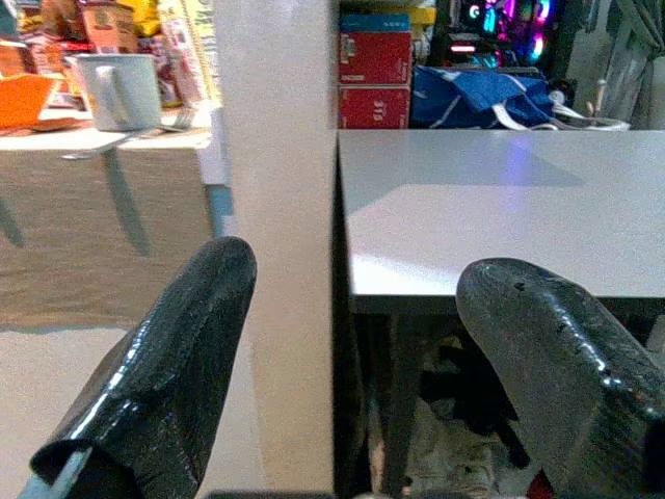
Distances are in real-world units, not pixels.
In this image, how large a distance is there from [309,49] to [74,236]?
30.4 cm

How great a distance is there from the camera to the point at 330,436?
542 mm

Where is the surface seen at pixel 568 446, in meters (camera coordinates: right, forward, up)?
(0.038, 0.067, -0.032)

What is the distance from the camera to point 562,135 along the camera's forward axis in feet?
2.803

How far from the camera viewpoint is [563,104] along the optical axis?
1133 millimetres

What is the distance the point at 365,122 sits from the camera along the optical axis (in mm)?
944

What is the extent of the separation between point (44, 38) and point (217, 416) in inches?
36.66

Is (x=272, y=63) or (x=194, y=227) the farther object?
(x=194, y=227)

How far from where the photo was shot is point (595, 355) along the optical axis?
0.203ft

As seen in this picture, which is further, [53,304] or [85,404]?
[53,304]

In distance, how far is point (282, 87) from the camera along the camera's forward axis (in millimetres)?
358

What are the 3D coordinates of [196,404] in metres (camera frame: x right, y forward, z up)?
(-0.021, 0.067, -0.026)

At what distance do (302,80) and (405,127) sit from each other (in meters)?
0.645

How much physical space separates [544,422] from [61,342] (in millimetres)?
575

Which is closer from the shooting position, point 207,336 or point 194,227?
point 207,336

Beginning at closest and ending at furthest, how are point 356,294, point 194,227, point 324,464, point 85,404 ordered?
point 85,404 < point 356,294 < point 194,227 < point 324,464

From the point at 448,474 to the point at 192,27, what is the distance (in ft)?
3.015

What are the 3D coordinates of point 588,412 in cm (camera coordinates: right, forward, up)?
(3.8, 6.2, -2.5)

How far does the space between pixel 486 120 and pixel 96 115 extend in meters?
0.783

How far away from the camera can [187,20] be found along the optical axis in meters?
0.648

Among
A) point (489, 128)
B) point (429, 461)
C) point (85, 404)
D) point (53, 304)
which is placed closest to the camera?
point (85, 404)

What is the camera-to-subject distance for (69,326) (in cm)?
49.5

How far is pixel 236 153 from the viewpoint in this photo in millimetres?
386
